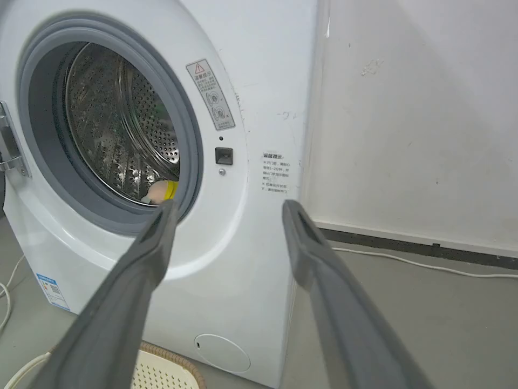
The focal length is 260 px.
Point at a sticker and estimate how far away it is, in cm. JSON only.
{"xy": [198, 68], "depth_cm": 29.8}
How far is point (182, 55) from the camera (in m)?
0.299
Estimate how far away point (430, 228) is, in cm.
77.0
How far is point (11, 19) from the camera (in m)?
0.367
